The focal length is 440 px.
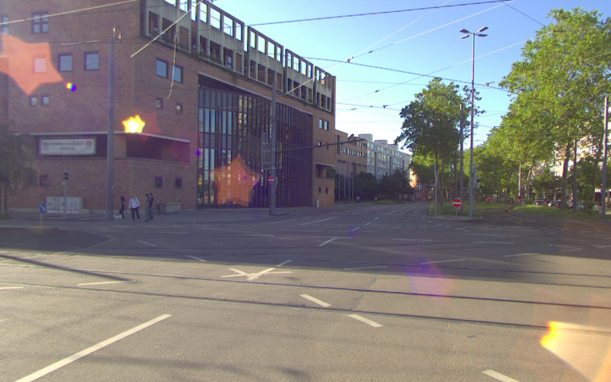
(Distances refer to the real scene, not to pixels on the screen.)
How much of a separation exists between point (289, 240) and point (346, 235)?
3018 millimetres

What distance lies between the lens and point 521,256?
11.4 m

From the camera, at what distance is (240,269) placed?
878 cm

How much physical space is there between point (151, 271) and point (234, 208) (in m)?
34.7

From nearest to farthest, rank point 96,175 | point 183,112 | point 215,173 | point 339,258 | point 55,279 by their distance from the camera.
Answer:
point 55,279 < point 339,258 < point 96,175 < point 183,112 < point 215,173

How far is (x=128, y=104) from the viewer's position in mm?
35261

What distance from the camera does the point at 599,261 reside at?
10613mm

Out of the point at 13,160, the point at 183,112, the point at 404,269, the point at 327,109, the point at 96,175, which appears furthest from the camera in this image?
the point at 327,109

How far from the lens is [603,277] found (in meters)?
8.53

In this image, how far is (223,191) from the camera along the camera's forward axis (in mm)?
49405

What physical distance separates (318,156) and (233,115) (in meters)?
22.5

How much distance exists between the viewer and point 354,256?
10.9m

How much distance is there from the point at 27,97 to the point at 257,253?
35.6 meters

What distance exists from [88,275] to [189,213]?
27.8 m

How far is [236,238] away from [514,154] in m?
64.0

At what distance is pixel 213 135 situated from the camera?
4355 centimetres

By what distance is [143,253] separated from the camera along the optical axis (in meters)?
10.9

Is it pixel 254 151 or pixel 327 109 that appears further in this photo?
pixel 327 109

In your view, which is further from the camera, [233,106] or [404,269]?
[233,106]

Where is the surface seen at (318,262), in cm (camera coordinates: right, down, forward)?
(29, 155, 993)

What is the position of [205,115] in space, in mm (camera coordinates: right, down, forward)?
(-10484, -7615, 45848)

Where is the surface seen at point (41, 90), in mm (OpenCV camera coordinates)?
(-22381, -8241, 36859)

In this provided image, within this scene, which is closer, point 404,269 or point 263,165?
point 404,269
